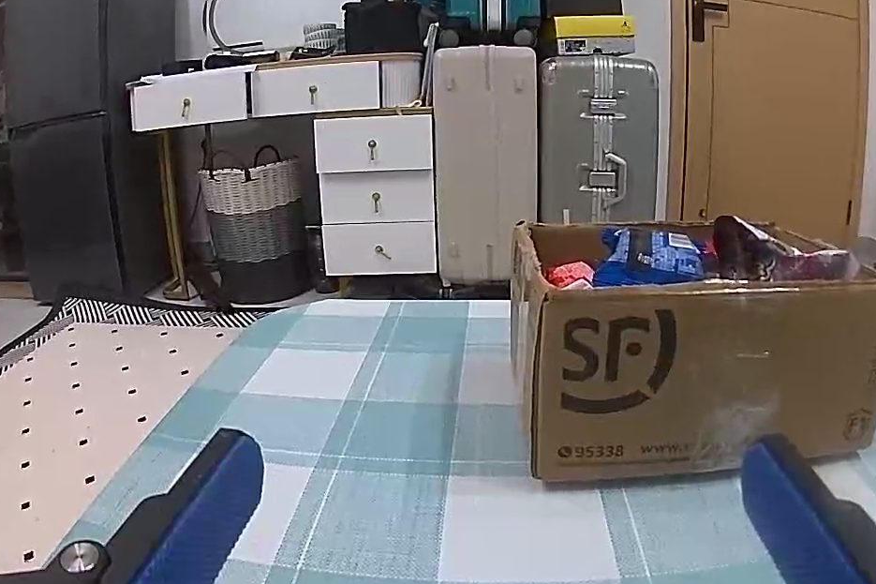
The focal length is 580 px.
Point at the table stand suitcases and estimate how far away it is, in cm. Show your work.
Position in the image: (547, 165)
Endpoints: (539, 137), (659, 137)
Size in pixels = 659 - 539 = 120 px
Actual size: about 45.2 cm
Distance from the camera = focal length * actual size / size in pixels = 580 * 45.2 / 120 = 218.5 cm
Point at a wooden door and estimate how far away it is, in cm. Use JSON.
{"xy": [772, 6], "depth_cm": 269.3}
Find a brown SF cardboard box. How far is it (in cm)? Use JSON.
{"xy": [706, 373], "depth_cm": 31.7}
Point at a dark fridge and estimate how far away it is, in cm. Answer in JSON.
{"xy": [88, 90], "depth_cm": 169.1}
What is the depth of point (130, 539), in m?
0.067
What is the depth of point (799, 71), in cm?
281.6
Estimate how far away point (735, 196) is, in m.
2.985
